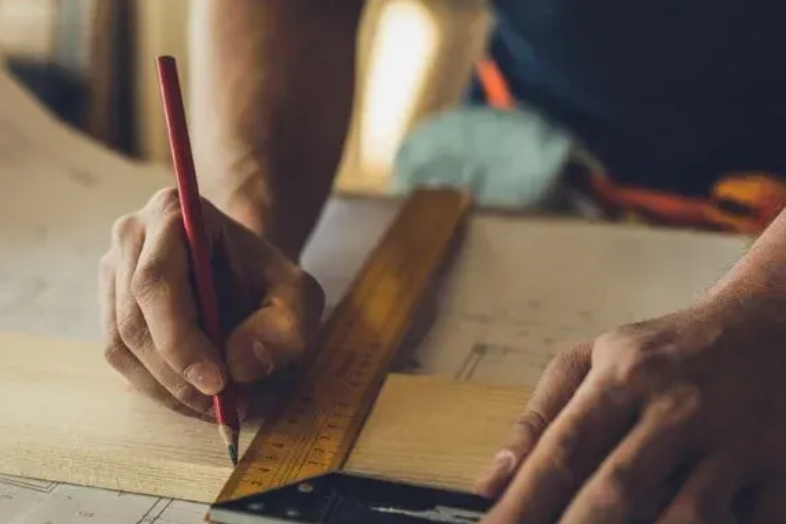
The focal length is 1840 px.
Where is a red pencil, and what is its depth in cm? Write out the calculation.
Pixel: (196, 239)
Edge pixels: (163, 55), (235, 464)
Apparent size = √((235 − 163)² + (464 − 55)²) = 415 px
True size ≈ 16.9 cm
Distance from the camera = focal length × true size ÷ apparent size = 1840 × 16.9 ÷ 415 = 74.9 cm
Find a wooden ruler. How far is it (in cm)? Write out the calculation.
Pixel: (353, 351)
Edge pixels: (235, 499), (454, 192)
Apparent size = √((454 − 235)² + (499 − 192)²) = 377 px
True size ≈ 16.6 cm
Distance from the camera = focal length × true size ÷ apparent size = 1840 × 16.6 ÷ 377 = 81.0 cm
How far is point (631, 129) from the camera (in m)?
1.05
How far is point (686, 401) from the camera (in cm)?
67.0
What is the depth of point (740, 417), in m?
0.67
